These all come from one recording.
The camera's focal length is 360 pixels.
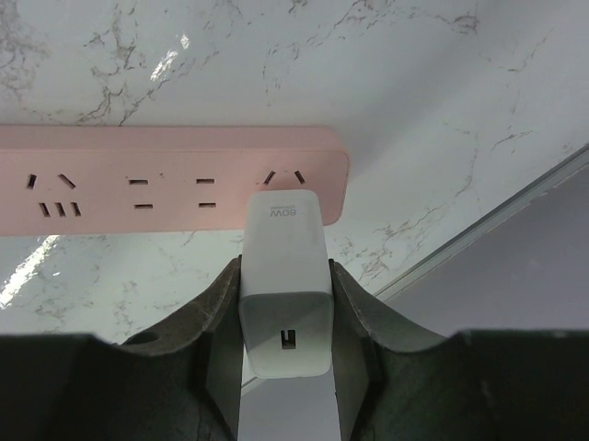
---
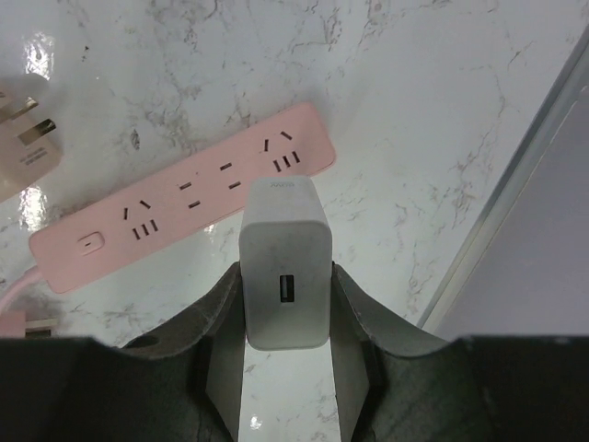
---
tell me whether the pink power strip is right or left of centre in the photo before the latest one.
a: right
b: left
b
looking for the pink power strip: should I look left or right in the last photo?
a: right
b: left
b
